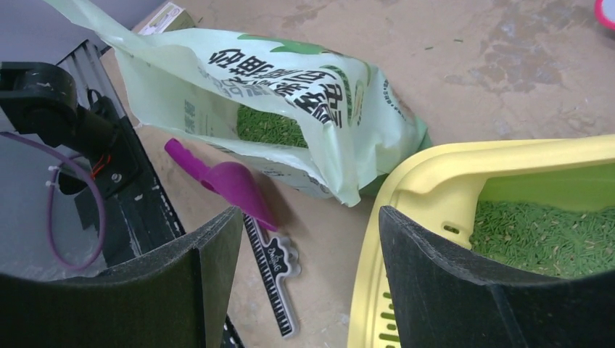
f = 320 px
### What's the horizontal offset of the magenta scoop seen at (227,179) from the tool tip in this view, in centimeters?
Left by 9.2 cm

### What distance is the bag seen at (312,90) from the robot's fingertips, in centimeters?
7.8 cm

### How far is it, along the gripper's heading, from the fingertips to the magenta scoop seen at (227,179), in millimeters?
132 mm

